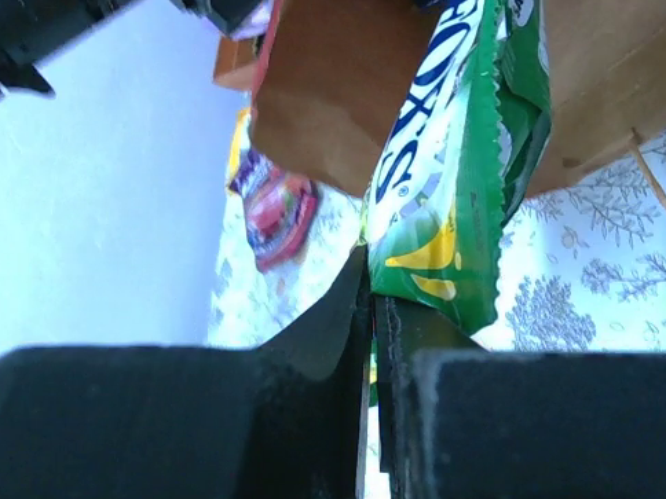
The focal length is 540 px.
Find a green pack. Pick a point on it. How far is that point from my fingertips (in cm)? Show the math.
Where the fingertips would meet: at (375, 260), depth ≈ 14.9 cm
Green pack: at (463, 151), depth ≈ 10.4 cm
Forward = object depth − fingertip depth = 10.4 − 14.9 = -4.5 cm
Right of the fingertips ≈ 1.7 cm
Down from the fingertips ≈ -2.6 cm
Total distance = √(forward² + right² + down²) = √((-4.5)² + 1.7² + (-2.6)²) = 5.5 cm
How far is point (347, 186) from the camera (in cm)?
28.7
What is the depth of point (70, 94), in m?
0.70
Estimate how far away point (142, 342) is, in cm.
74.5
